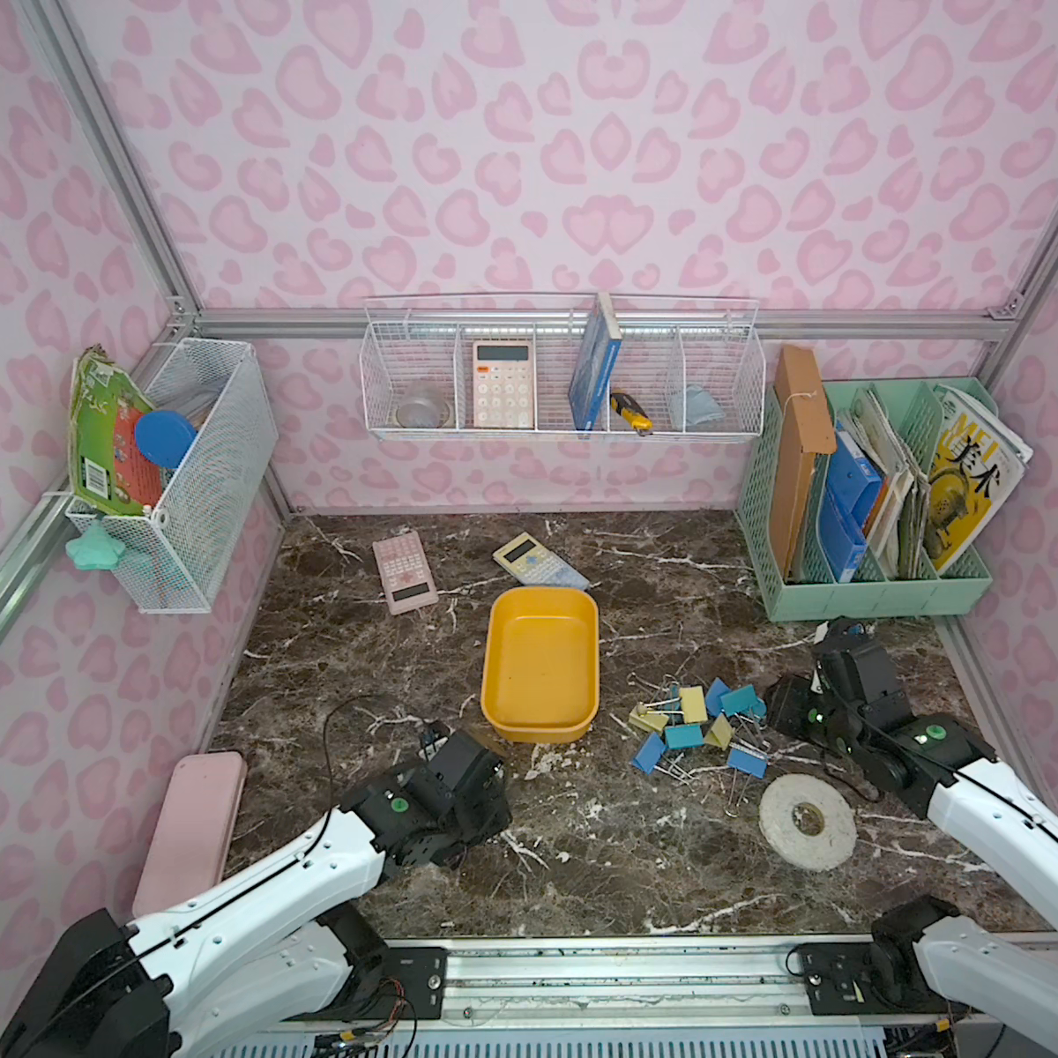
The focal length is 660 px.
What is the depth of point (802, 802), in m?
0.875
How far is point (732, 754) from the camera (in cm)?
91.2
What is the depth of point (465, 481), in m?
1.230
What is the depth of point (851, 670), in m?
0.616
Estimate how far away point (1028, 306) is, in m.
0.935
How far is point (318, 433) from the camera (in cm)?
114.4
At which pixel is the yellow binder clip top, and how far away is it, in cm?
(694, 702), 94.6 cm
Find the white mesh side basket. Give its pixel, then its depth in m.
(224, 389), 0.837 m
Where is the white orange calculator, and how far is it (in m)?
(502, 390), 0.963 m
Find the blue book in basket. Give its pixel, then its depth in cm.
(596, 362), 89.1 cm
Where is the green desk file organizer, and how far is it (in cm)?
(860, 499), 97.5 cm
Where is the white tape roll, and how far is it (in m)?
(823, 851), 0.834 m
